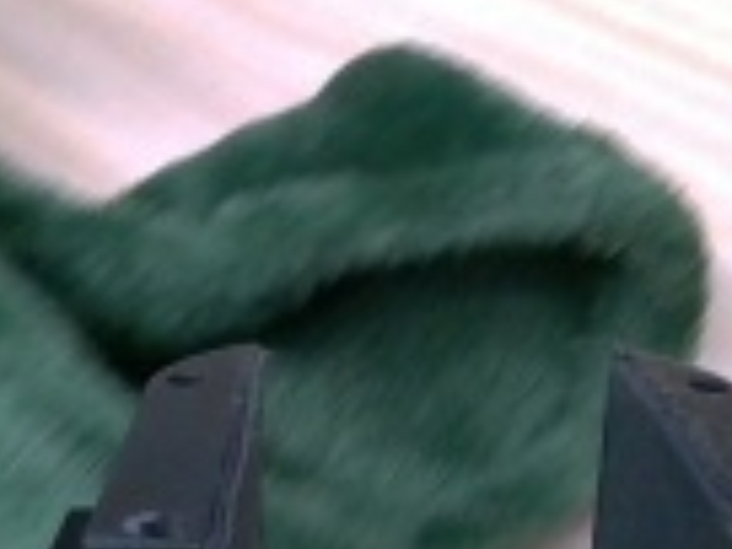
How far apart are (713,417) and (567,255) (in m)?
0.09

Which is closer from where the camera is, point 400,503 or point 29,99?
point 400,503

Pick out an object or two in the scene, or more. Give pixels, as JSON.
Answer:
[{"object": "cloth", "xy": [363, 277]}]

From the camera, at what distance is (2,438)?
135mm

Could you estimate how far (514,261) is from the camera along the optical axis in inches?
7.13

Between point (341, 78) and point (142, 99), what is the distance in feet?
0.21

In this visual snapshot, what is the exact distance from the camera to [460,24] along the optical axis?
244 millimetres

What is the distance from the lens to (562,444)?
174 millimetres

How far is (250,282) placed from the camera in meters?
0.17

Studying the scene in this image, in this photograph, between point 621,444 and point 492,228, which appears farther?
point 492,228

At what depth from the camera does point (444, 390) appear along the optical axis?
0.18 meters

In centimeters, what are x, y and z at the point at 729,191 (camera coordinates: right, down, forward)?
(6.4, -1.4, 21.2)

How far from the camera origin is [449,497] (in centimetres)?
16.9

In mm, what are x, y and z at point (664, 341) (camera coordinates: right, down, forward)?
(44, 10, 177)

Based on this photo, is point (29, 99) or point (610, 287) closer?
point (610, 287)

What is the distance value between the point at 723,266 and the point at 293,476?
0.282 ft

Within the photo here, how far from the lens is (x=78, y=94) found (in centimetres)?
24.4
